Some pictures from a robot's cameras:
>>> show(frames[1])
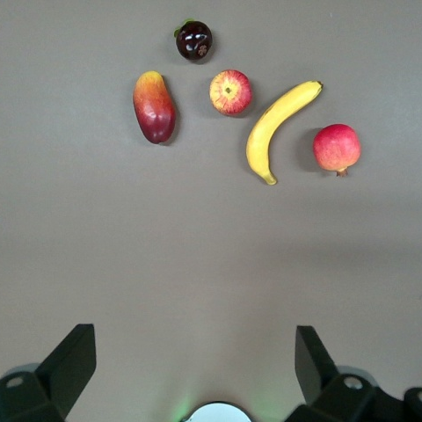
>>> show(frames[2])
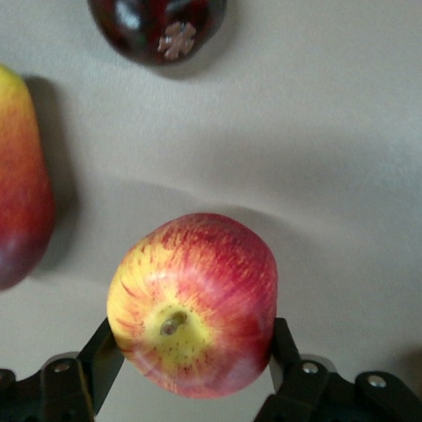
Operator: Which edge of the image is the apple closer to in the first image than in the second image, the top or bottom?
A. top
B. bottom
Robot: A.
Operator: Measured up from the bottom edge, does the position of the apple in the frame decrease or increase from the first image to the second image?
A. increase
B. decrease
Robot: B.
